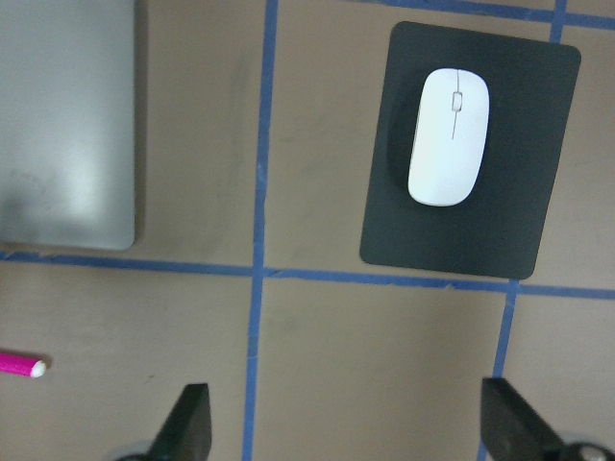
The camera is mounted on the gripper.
Input: What depth does the camera see the point at 55,302 at, in inches?
Output: 15.8 in
Input: What depth does the camera see the point at 84,406 at, in inches?
Output: 16.7 in
Input: What depth does the camera see the point at 502,395 at, in inches?
Output: 5.2 in
